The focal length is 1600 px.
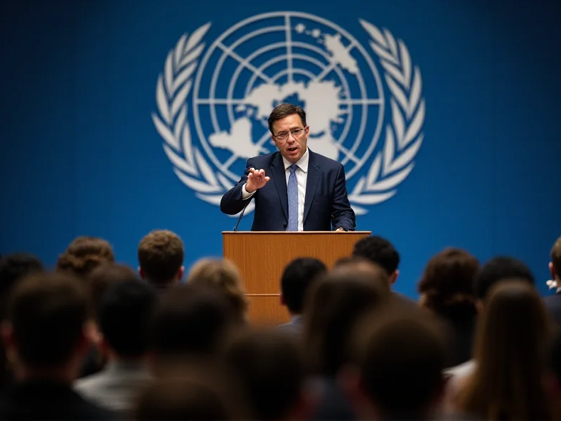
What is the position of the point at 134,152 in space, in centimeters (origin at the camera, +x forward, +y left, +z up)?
(1530, 140, 56)

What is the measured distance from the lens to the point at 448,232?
15.3 m

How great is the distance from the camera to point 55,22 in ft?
50.6

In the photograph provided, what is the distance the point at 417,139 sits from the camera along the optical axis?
15.2m

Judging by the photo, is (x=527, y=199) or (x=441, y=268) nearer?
(x=441, y=268)

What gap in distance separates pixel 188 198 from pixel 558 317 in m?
8.95

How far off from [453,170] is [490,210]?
1.75 ft

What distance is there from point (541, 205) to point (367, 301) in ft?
36.4

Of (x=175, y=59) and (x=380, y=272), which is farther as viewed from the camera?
(x=175, y=59)

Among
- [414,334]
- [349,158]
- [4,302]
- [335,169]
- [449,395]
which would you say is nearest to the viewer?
[414,334]

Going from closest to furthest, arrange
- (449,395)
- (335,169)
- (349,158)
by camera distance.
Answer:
(449,395) → (335,169) → (349,158)

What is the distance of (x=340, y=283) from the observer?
466 centimetres

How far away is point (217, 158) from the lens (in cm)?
1506

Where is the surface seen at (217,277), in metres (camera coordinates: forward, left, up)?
(5.82, 0.23, -0.24)

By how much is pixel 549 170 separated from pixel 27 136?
5.07 meters

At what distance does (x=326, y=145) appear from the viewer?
15.0 meters

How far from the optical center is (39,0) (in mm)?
15445

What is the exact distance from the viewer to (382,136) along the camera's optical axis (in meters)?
15.1

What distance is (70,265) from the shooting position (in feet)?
23.9

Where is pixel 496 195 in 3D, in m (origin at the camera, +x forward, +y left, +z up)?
(15.34, -2.08, 0.14)

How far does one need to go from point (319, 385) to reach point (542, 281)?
11492 millimetres

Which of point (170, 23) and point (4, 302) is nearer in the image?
point (4, 302)

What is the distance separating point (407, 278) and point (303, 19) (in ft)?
8.69
